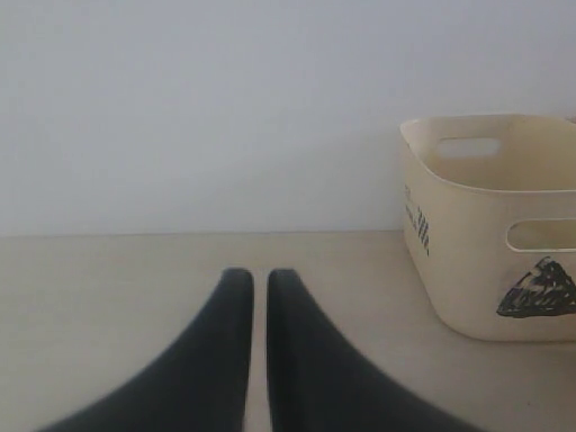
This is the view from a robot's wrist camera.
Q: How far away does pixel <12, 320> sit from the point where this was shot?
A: 16.4 inches
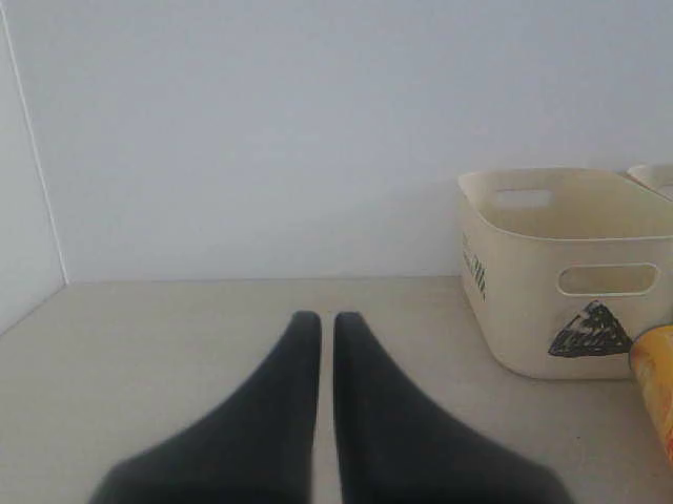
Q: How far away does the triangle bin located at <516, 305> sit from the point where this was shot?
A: 13.3 inches
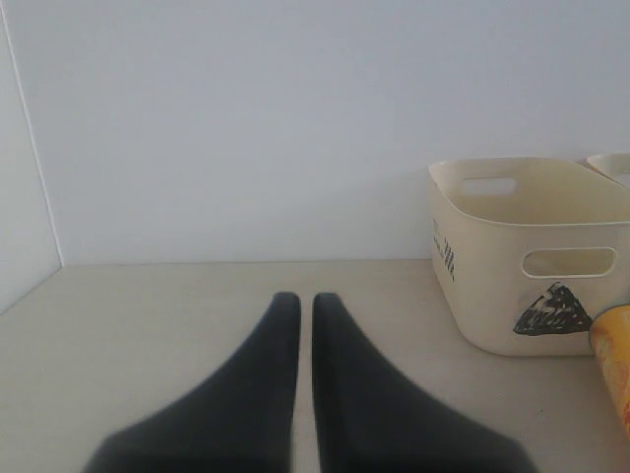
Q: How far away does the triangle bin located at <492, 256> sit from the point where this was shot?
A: 12.5 inches
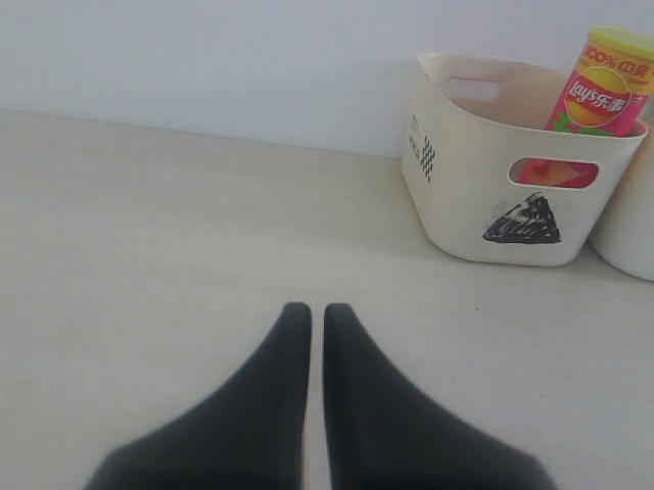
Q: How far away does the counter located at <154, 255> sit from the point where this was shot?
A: 13.0 inches
